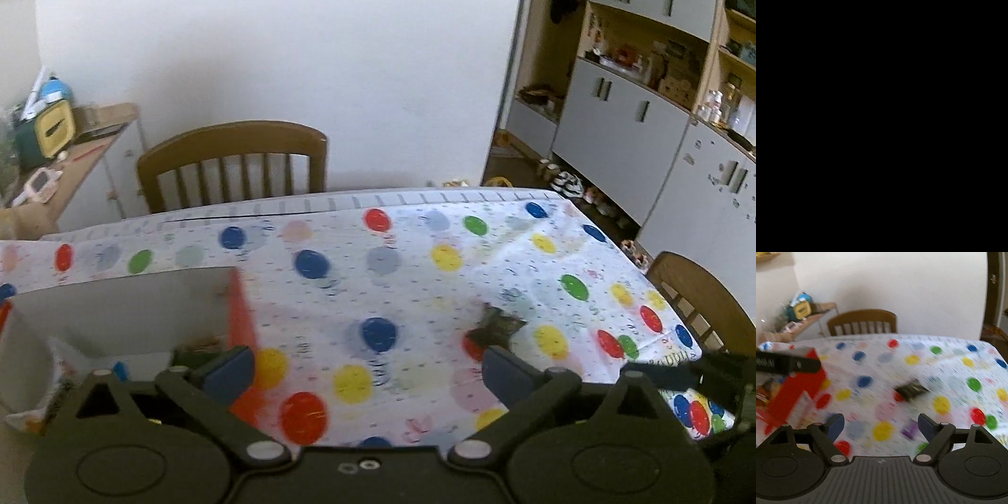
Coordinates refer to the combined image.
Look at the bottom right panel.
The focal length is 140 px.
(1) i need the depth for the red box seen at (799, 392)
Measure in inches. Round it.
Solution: 12 in.
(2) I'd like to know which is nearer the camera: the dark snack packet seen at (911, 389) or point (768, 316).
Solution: The dark snack packet seen at (911, 389).
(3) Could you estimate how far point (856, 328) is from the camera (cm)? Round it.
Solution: 90 cm.
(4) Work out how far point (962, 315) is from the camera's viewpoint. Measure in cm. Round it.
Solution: 97 cm.
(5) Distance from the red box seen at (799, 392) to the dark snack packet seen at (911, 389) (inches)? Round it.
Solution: 10 in.
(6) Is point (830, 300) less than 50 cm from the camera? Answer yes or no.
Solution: No.
